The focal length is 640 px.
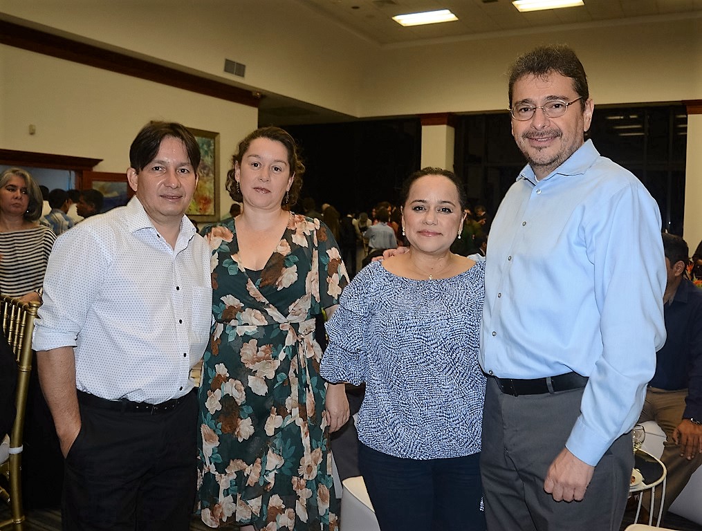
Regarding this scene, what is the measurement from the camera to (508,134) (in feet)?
49.1

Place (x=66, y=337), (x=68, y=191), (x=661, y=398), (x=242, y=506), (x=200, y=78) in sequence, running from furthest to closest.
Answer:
1. (x=200, y=78)
2. (x=68, y=191)
3. (x=661, y=398)
4. (x=242, y=506)
5. (x=66, y=337)

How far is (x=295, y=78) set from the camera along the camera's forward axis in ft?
41.3

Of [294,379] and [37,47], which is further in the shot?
[37,47]

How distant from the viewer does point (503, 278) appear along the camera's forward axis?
1.86 meters

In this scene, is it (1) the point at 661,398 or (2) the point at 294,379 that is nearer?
(2) the point at 294,379

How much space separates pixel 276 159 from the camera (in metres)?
2.54

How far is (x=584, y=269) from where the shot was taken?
65.4 inches

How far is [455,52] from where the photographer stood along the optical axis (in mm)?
14078

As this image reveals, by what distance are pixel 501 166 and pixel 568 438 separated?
558 inches

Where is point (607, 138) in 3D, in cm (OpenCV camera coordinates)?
(566, -280, 1405)

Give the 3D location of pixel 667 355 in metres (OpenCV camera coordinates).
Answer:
(1.94, 0.55, 3.92)

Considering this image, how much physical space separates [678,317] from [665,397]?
56 centimetres

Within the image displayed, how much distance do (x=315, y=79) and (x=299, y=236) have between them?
1138 cm

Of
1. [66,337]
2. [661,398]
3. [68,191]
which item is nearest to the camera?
[66,337]

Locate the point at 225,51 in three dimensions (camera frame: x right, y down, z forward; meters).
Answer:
(-2.11, -3.61, 10.76)

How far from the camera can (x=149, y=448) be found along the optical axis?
6.75 ft

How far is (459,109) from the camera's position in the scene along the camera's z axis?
14273 mm

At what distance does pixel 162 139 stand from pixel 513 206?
3.92 ft

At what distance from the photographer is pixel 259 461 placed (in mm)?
2408

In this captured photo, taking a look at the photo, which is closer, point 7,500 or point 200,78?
point 7,500

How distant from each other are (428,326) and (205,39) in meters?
9.48

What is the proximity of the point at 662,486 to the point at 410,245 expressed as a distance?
6.97 ft
